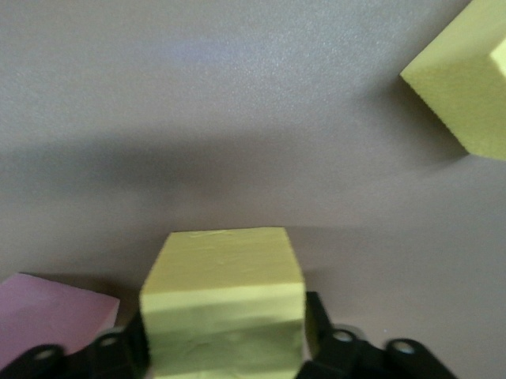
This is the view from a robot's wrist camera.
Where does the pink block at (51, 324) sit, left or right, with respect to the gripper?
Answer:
left
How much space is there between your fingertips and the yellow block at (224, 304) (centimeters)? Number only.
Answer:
5.4
